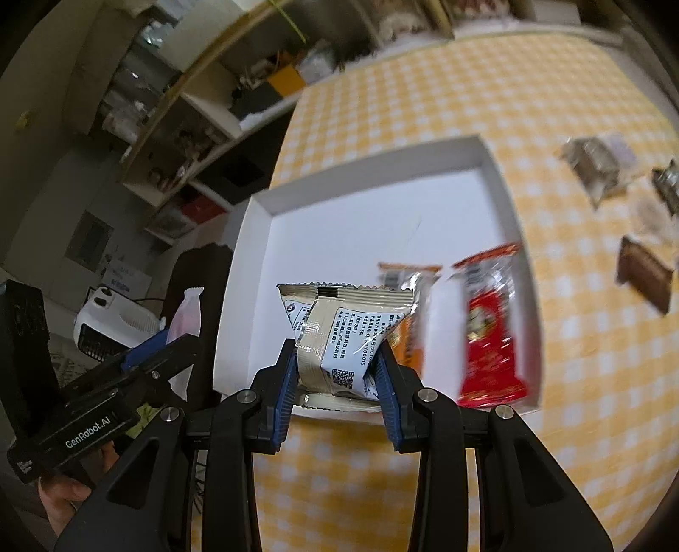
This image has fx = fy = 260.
Depth reading at the point at 444,216, in centimeters? No need to be exact. Answer: 26 cm
From the viewpoint of this shot, is the point at 476,293 under 30 cm away? Answer yes or no. Answer: Yes
Depth of the point at 178,201 from the viewer, in centimeters? No need to be exact. Answer: 111 cm
